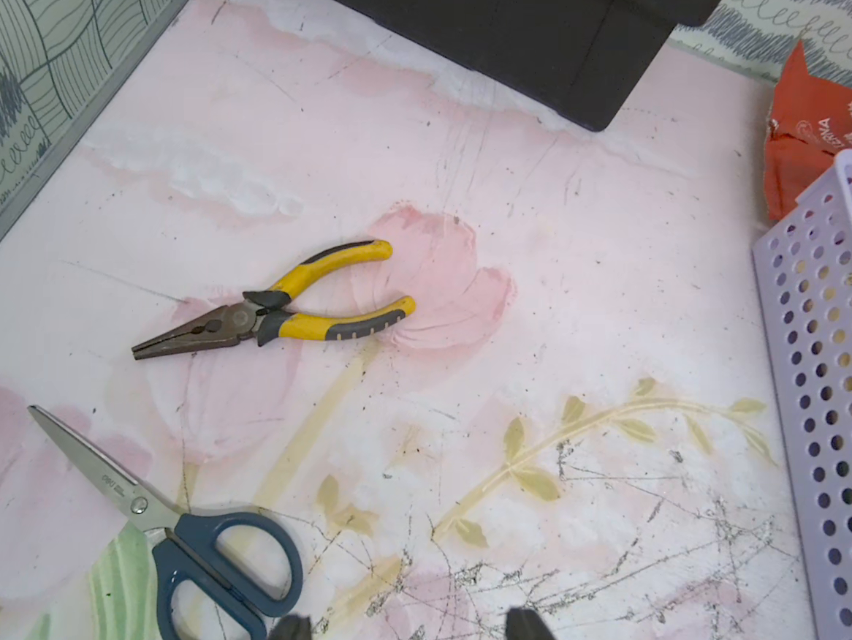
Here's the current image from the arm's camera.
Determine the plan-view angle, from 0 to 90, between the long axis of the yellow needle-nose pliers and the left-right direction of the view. 17 degrees.
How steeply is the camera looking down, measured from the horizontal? 60 degrees.
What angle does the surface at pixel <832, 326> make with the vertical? 7 degrees.
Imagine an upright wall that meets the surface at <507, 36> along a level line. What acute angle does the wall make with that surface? 8 degrees.
